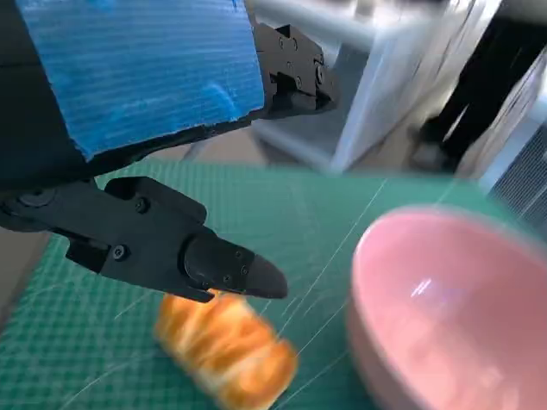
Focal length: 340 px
Q: Estimate depth: the bread @ x=223, y=351. (Unit: mm) A rough figure will do.
A: 233
Q: Estimate depth: the bowl @ x=455, y=309. (Unit: mm) A rough figure will do.
A: 312
Q: Estimate depth: point x=528, y=327. (Unit: mm) A rough figure will do.
A: 281
Q: Estimate depth: point x=77, y=340. (Unit: mm) A rough figure will do.
A: 251
Q: Estimate depth: point x=423, y=185. (Unit: mm) A rough figure will do.
A: 516
Q: Estimate depth: point x=134, y=288. (Unit: mm) A rough figure will do.
A: 293
Q: I'm trying to tell which is farther from the camera, point x=512, y=281 or point x=475, y=215.
A: point x=475, y=215
Q: What's the distance to point x=116, y=342 from the camera position? (Unit: mm) A rough figure will do.
A: 256
